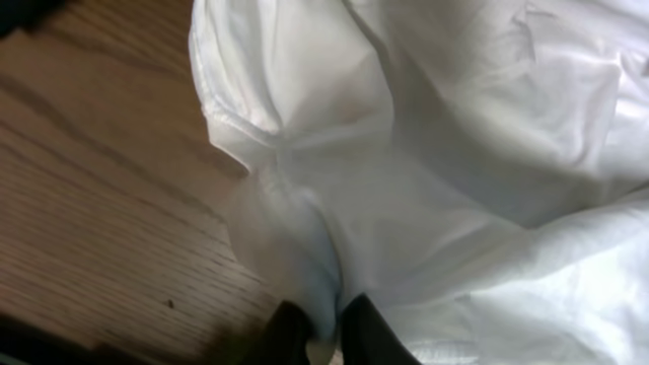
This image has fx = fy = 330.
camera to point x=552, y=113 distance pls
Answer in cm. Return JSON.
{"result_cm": 21.9}

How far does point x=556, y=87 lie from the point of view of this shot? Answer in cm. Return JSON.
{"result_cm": 21.6}

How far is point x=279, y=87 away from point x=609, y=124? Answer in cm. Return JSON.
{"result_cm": 22.2}

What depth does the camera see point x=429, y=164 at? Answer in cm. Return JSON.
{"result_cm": 22.7}

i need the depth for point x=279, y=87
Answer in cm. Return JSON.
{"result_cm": 20.7}

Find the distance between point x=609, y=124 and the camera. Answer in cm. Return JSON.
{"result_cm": 22.0}

